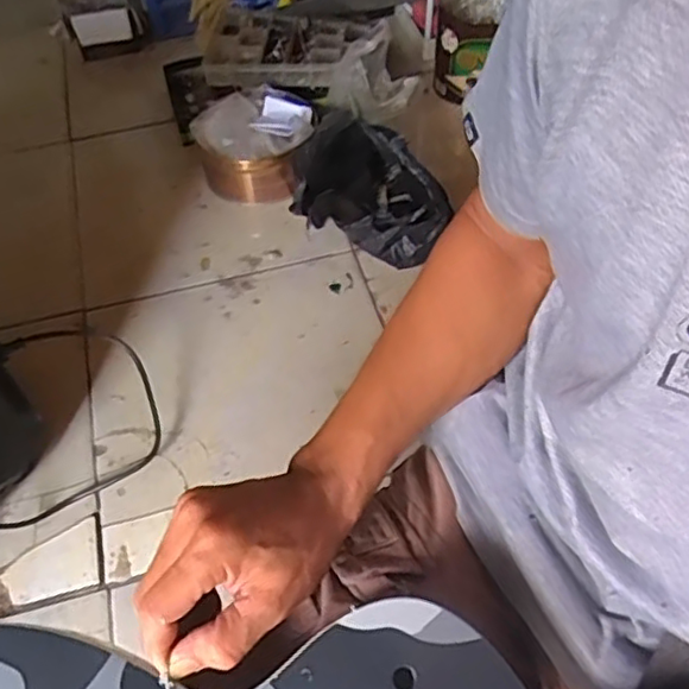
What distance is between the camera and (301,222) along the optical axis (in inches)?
42.59

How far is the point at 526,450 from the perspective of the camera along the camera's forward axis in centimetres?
43.5

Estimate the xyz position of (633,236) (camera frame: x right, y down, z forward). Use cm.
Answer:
(11.3, -4.2, 27.6)

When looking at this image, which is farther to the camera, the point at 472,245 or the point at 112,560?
the point at 112,560

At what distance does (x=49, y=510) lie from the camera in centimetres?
82.6

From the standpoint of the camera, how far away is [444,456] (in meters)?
0.484

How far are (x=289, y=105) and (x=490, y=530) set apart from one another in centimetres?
83.1

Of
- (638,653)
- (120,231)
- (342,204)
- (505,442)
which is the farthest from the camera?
(120,231)

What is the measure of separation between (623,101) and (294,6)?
1104mm

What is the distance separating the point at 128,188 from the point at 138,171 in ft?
0.113

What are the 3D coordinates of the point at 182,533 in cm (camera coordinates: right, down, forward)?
(-8.6, 10.0, 37.5)

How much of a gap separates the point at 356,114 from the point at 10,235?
566 mm

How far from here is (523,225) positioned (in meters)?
0.406

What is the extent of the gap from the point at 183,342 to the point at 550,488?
64.2 cm

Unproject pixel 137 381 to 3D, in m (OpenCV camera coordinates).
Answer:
(-0.266, 0.048, 0.909)

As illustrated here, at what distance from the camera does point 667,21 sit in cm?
23.8

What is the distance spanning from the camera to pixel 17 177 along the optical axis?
1144 mm

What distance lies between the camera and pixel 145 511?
32.59 inches

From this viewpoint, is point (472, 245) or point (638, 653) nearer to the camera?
point (638, 653)

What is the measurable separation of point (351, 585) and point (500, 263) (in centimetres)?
22.4

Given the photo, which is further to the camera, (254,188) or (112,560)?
(254,188)

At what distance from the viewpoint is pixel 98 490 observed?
0.836 meters

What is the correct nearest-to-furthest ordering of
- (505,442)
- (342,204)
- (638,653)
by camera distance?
(638,653) → (505,442) → (342,204)
